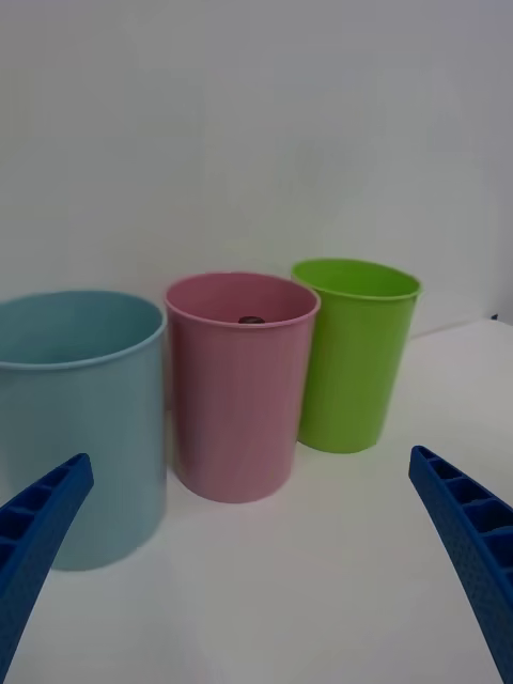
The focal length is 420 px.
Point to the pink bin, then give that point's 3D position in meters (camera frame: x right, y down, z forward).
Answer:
[241, 400], at (-0.014, 0.055, 0.410)

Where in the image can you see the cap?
(252,317)

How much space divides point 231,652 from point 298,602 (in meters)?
0.072

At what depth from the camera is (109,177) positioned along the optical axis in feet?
1.485

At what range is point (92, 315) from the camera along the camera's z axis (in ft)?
1.416

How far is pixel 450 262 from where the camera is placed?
0.843 meters

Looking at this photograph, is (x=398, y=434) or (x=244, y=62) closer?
(x=244, y=62)

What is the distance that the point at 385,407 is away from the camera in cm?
56.4

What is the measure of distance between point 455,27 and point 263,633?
789 millimetres

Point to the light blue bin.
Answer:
(80,429)

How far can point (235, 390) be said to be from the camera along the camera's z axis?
404mm

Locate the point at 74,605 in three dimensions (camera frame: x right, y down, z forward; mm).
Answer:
(-158, 228, 363)

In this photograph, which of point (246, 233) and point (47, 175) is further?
point (246, 233)

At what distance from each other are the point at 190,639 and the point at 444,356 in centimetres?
68.7

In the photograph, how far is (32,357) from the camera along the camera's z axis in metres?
0.412

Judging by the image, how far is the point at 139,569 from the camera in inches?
15.57

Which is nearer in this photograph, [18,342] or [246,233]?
[18,342]

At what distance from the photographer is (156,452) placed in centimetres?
39.6

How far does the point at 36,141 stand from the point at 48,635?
0.441m

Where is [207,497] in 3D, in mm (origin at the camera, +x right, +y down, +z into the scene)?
(-53, 174, 476)
